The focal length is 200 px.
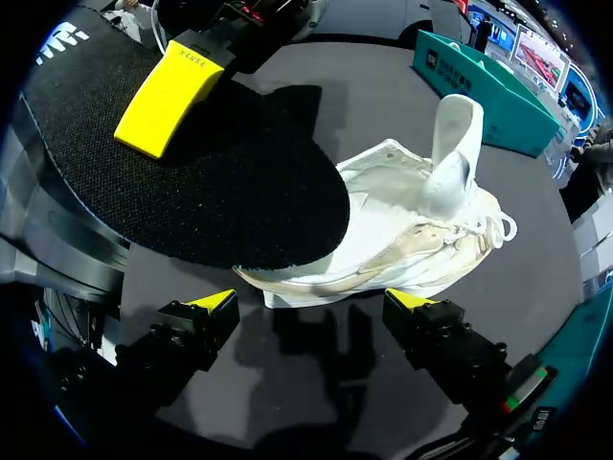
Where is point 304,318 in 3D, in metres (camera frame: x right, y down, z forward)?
(-0.007, 0.094, 0.181)

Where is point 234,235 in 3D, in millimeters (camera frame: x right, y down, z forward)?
(-27, 5, 68)

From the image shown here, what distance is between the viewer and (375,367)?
5.97 inches

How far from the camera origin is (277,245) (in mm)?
78

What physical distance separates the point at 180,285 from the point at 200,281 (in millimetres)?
31

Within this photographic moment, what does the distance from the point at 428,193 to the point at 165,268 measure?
0.285 meters

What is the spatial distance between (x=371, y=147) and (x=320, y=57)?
17.52 inches

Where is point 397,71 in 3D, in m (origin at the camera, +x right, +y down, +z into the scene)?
(0.239, -0.415, 0.415)

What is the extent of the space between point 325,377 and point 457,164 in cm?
19.8

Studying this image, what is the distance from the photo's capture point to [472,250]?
14.2 centimetres

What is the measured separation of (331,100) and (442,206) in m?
0.338

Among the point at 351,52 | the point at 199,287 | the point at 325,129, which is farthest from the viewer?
the point at 351,52

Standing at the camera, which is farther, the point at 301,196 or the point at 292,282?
the point at 292,282

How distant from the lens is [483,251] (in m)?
0.144

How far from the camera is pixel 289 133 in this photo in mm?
93

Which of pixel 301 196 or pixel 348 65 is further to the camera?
pixel 348 65

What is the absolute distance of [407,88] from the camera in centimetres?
36.4

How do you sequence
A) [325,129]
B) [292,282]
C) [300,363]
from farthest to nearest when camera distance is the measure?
1. [325,129]
2. [300,363]
3. [292,282]

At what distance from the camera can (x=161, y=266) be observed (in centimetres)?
21.1

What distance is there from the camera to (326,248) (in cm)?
9.5

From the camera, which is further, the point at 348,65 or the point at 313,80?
the point at 348,65

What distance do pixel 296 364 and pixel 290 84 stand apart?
497 millimetres

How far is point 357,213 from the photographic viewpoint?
0.168 meters
